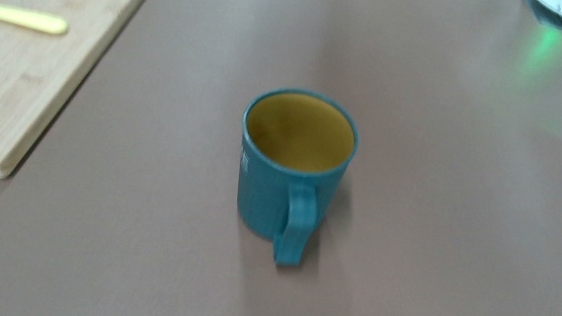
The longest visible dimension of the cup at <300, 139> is 4.5 inches.
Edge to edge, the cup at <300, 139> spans 2.8 inches.
